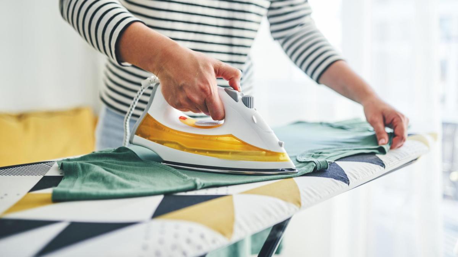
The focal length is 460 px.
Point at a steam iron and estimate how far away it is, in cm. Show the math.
Location: (209, 136)
Opposite edges: (125, 117), (289, 157)
Span in the image = √((289 - 125)² + (157 - 117)²) = 169 px
Physical span ≈ 27.2 cm
Distance from the camera = focal length · physical span / span in the image = 460 · 27.2 / 169 = 74.0 cm
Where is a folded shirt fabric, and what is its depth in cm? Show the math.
Location: (169, 179)
Opposite edges: (54, 188), (391, 136)
Span in the image = √((391 - 54)² + (188 - 136)²) = 341 px
Physical span ≈ 51.9 cm
Distance from the camera = focal length · physical span / span in the image = 460 · 51.9 / 341 = 70.0 cm
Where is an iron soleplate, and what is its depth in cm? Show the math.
Location: (231, 169)
Opposite edges: (162, 163), (297, 172)
Span in the image = √((297 - 162)² + (172 - 163)²) = 135 px
Physical span ≈ 20.9 cm
Distance from the camera = focal length · physical span / span in the image = 460 · 20.9 / 135 = 71.2 cm
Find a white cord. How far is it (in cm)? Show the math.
Location: (134, 104)
Opposite edges: (122, 144), (152, 75)
Span in the image = √((152 - 122)² + (144 - 75)²) = 75 px
Physical span ≈ 13.9 cm
Distance from the camera = focal length · physical span / span in the image = 460 · 13.9 / 75 = 85.3 cm
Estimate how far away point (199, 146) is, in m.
0.74
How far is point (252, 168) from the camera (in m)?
0.71
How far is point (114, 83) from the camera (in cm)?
104.3
